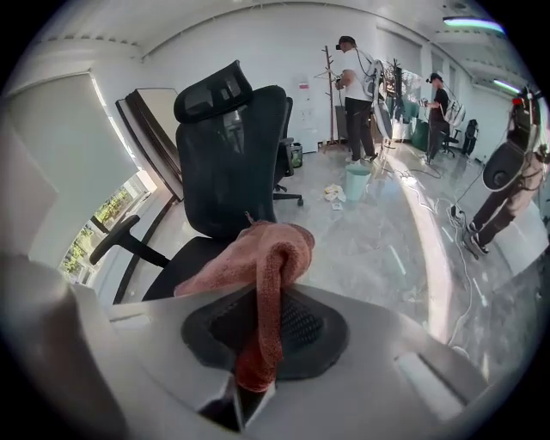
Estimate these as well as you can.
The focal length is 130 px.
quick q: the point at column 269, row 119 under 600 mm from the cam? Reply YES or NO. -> YES
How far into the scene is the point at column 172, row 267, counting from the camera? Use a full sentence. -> From the look of it, the point at column 172, row 267 is 479 mm from the camera.
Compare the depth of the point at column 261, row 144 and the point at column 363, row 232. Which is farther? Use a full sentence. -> Out of the point at column 261, row 144 and the point at column 363, row 232, the one further from the camera is the point at column 363, row 232.
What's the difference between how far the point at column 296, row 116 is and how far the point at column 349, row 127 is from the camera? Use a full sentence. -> The point at column 296, row 116 is farther from the camera than the point at column 349, row 127 by 528 mm.
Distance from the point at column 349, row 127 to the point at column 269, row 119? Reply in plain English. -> Straight-line distance, the point at column 269, row 119 to the point at column 349, row 127: 1607 mm.
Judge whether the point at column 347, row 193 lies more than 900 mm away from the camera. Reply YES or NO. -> YES
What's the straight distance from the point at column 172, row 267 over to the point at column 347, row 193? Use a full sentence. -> As the crow flies, the point at column 172, row 267 to the point at column 347, row 193 is 1451 mm.
